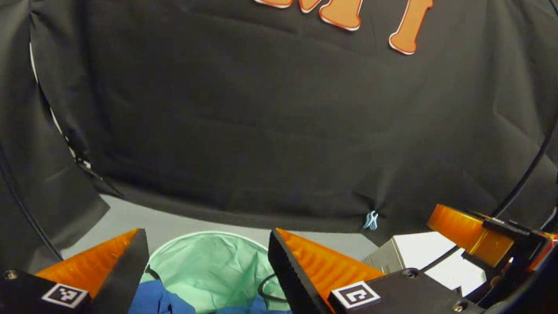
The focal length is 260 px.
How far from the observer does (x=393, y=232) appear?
145.6 cm

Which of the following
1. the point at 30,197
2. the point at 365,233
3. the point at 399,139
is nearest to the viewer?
the point at 30,197

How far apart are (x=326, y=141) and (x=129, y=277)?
2.929ft

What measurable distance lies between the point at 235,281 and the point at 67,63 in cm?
97.5

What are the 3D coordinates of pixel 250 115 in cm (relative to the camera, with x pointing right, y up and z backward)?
(-9.2, 15.7, -83.2)

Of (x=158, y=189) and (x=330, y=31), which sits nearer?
(x=330, y=31)

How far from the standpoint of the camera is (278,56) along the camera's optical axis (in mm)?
693

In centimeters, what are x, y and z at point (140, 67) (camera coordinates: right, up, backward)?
(-41.1, 30.6, -63.8)

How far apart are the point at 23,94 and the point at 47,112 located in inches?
5.86

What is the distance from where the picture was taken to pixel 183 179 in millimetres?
1004

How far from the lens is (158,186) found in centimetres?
102.4

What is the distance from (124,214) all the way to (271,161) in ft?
2.366

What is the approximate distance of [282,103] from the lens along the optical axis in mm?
812

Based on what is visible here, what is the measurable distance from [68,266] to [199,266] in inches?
27.87

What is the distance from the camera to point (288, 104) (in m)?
0.818

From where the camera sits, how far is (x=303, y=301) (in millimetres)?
103

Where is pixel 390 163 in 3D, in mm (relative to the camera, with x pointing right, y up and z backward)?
(502, -48, -1059)

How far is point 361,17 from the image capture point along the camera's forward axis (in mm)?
609

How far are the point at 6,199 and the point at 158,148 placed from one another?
24.35 inches

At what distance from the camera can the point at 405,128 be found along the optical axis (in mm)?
915

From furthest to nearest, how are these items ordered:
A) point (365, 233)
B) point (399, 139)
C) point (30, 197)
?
point (365, 233) > point (399, 139) > point (30, 197)

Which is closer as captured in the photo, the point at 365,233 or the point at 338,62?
the point at 338,62

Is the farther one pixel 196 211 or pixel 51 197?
pixel 196 211
